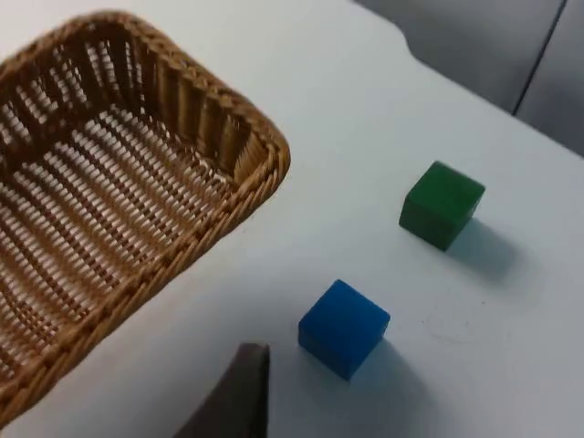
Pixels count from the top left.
**Question:** Say the depth of the spot at (317, 316). A rough figure will do. Say it as you would aloud.
**Answer:** Forty-two centimetres.

**Question:** Checking: how far is the spot at (301, 101) from my camera right now? A rough figure will do. Say it as you would aloud.
**Answer:** Sixty-one centimetres.

**Question:** What's the z-distance of the spot at (146, 160) from the camera? A rough figure will do. Say it as you would aloud.
**Answer:** Forty centimetres.

**Question:** The spot at (437, 240) — depth? A rough figure will do. Say it as you would aloud.
**Answer:** Fifty centimetres.

